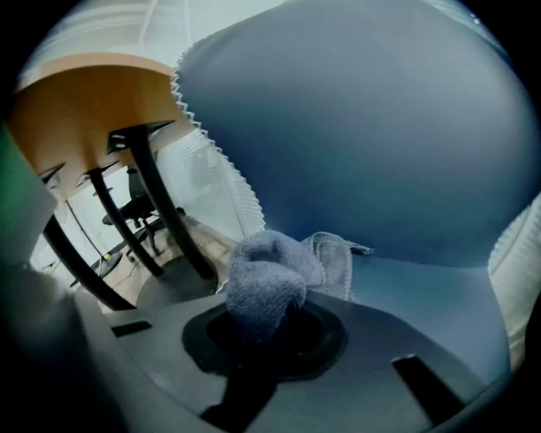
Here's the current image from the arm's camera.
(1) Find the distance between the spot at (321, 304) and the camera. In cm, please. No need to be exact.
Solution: Roughly 7 centimetres.
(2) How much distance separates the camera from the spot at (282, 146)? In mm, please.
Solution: I'd estimate 97 millimetres.
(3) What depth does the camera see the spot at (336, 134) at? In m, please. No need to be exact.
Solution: Approximately 0.08 metres.
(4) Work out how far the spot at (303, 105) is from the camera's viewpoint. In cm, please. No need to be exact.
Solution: Roughly 7 centimetres.
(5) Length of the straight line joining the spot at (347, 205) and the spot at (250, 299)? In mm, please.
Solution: About 106 millimetres apart.
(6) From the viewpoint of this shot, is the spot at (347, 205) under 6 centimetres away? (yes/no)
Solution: no
